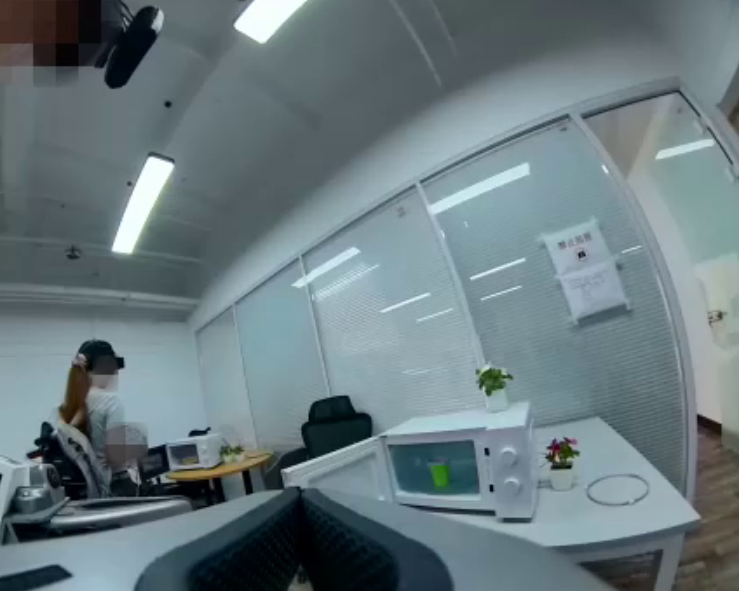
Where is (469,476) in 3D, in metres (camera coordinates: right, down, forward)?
(0.360, 0.561, 0.737)

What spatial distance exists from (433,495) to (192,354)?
3.724 meters

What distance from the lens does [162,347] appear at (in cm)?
286.1

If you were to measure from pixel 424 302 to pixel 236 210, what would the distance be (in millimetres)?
2617

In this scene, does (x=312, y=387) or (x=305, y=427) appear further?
(x=312, y=387)

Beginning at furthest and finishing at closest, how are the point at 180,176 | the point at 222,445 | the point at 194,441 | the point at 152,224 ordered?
the point at 152,224, the point at 180,176, the point at 222,445, the point at 194,441

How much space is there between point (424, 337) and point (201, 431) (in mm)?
3010

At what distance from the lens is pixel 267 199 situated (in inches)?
107.59

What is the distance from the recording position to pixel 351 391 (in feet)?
6.223

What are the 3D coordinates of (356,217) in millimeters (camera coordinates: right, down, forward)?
(-89, -615, 2105)

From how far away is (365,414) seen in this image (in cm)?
174.5

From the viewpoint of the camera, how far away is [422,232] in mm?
1851

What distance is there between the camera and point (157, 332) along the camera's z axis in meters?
2.894

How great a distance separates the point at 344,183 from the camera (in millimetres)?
2250

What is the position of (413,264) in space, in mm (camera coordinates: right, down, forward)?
(299, -212, 1845)

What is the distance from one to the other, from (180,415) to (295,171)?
3353mm

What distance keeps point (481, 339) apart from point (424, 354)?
36.5 centimetres

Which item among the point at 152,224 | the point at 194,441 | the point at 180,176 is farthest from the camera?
the point at 152,224

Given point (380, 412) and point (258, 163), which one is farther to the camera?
point (258, 163)

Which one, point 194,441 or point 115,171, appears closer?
point 194,441

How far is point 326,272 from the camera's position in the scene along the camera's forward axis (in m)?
2.201

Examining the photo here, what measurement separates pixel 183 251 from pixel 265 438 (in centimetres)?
305.0

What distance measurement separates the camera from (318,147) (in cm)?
246.9
